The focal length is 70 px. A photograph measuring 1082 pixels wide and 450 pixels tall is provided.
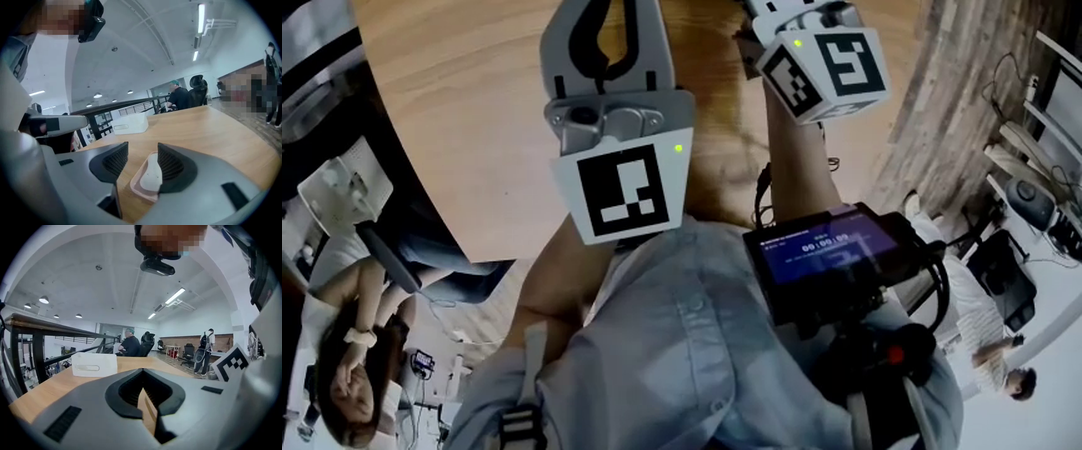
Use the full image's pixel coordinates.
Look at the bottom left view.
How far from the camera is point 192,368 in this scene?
2.262 metres

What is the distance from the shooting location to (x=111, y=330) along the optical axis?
5.834m

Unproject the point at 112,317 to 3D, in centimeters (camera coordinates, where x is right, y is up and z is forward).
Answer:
(-256.6, 175.5, 541.2)

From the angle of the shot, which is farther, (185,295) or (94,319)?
(94,319)

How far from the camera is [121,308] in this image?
5189 millimetres

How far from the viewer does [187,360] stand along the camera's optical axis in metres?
3.022

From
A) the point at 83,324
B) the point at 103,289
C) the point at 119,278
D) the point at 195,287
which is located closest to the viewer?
the point at 195,287

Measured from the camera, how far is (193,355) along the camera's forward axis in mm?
2489

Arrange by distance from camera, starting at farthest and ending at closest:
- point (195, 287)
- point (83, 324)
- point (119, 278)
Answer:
point (83, 324), point (119, 278), point (195, 287)

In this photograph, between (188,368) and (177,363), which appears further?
(177,363)

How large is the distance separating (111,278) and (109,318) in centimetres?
359.1

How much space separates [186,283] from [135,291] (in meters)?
2.386

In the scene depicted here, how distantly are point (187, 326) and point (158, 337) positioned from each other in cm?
306.7

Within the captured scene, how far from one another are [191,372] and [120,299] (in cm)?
539.4

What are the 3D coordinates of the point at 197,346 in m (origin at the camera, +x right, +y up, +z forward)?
(2.697, -0.438, 2.626)

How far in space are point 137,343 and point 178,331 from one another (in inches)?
141.98

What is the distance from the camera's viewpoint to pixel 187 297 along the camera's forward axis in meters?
2.525

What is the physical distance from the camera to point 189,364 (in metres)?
2.686

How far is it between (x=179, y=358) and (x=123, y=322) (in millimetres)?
5146

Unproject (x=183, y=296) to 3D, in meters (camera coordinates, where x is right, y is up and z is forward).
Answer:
(2.022, 1.943, 2.599)

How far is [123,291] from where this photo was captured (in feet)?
10.608

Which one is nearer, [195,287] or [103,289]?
[195,287]

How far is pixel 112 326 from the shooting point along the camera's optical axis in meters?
5.854
